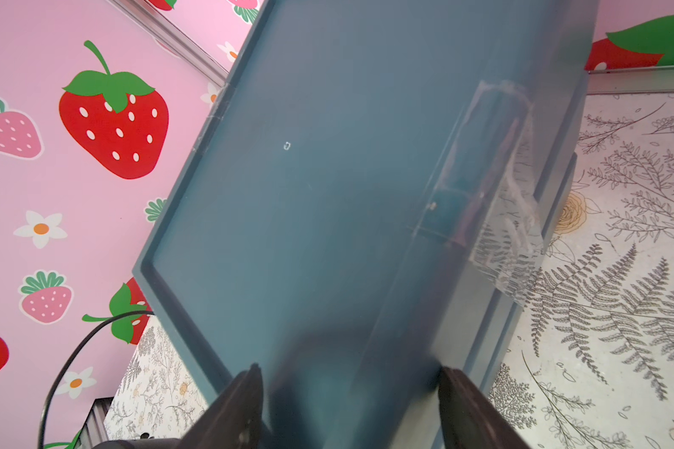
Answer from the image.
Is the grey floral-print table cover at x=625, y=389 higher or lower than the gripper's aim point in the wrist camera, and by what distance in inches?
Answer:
down 4.0 inches
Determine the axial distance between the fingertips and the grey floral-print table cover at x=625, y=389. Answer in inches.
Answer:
2.9 inches
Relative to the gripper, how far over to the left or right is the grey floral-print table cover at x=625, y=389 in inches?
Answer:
right 7.9 inches
